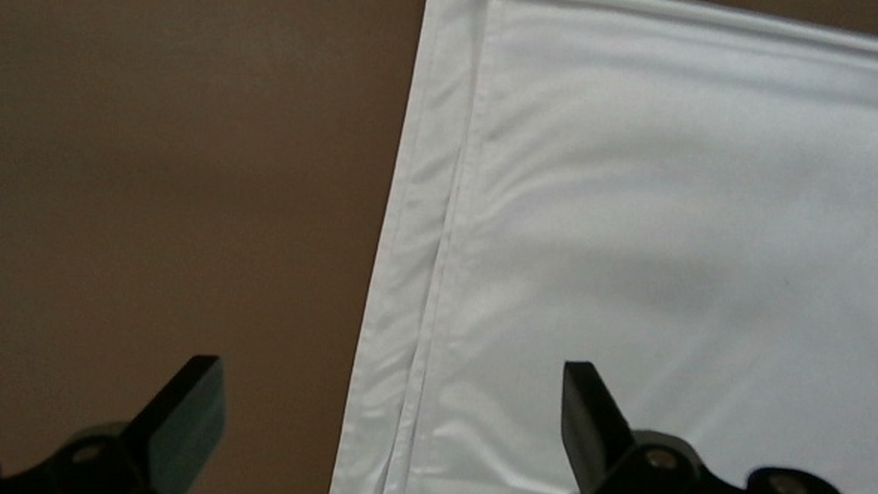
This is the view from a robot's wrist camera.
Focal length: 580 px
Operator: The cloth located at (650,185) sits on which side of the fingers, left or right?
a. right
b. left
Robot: a
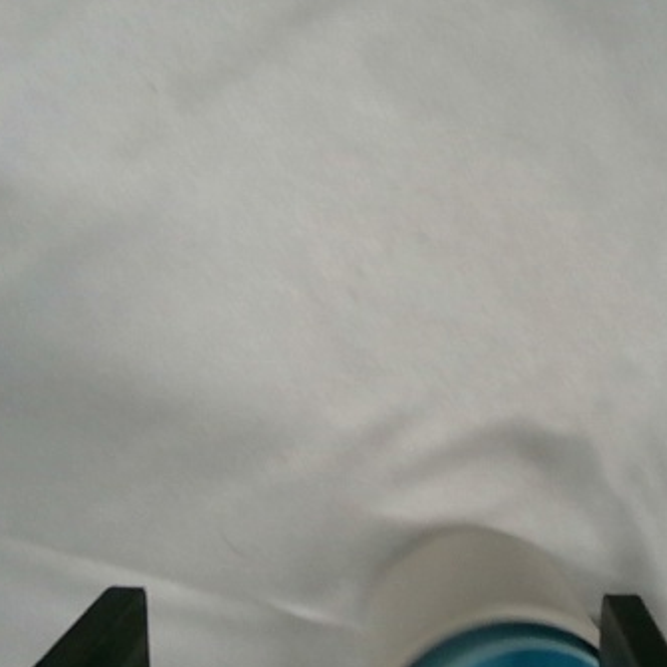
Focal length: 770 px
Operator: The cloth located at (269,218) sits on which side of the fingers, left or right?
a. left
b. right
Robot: a
